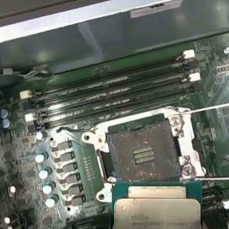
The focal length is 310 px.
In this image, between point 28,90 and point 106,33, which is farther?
point 28,90

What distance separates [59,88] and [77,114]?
29mm

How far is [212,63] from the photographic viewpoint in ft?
0.916

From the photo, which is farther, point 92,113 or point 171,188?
point 92,113

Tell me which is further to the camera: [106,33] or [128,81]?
[128,81]

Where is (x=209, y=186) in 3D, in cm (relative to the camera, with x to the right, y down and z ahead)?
(8.8, 6.7, 27.9)

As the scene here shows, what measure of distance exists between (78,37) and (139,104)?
0.341 feet

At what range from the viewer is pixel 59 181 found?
290 mm

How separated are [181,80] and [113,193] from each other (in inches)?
6.10

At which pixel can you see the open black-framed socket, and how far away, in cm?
(141, 152), 28.1 cm

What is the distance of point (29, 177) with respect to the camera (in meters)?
0.293

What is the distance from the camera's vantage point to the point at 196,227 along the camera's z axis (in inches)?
5.67

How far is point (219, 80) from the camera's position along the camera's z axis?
0.915ft

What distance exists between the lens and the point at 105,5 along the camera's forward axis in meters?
0.136

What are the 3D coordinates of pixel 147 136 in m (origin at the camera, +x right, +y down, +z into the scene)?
(0.030, 0.020, 0.280)

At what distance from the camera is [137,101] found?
0.282m

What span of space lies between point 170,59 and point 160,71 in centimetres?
1.4

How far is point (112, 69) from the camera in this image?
0.286 meters
